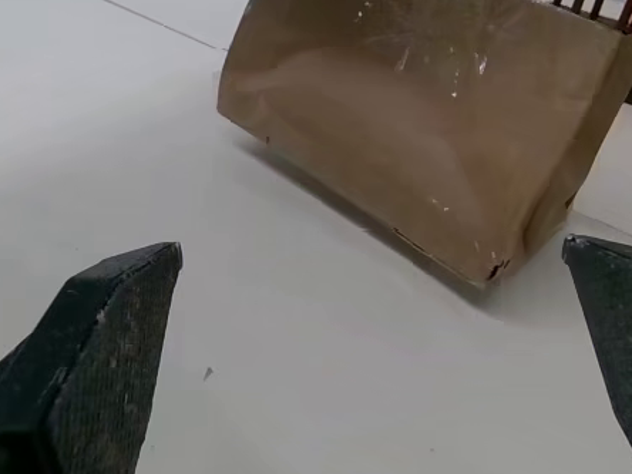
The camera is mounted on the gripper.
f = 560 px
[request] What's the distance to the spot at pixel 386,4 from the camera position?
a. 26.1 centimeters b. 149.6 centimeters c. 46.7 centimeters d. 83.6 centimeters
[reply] a
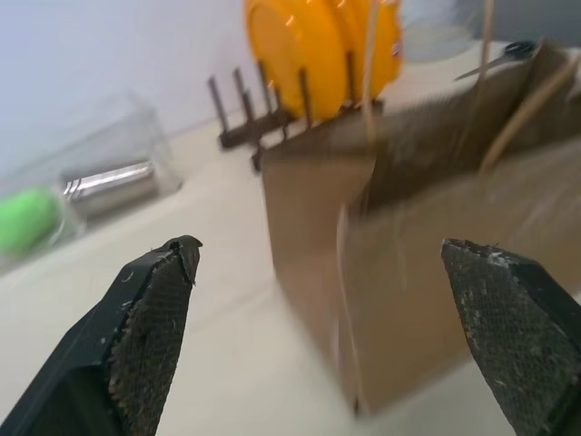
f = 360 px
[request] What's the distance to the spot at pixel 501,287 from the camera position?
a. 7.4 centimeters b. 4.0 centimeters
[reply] a
